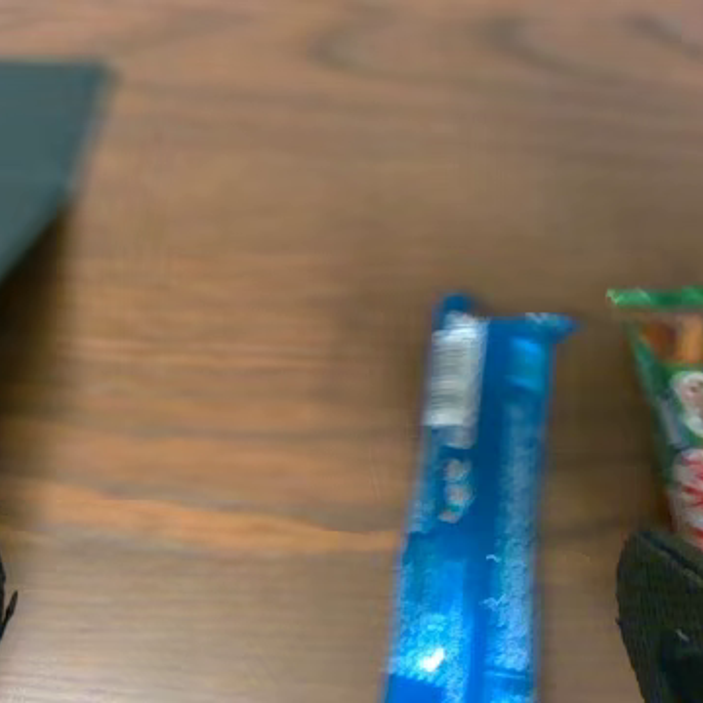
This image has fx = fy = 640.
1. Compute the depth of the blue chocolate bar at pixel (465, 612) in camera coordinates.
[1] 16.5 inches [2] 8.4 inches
2
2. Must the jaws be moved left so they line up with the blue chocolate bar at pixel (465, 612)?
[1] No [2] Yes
1
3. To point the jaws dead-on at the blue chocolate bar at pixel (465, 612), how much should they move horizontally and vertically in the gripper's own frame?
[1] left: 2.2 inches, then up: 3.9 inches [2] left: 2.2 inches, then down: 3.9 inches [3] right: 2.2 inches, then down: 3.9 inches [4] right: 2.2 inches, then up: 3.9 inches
3
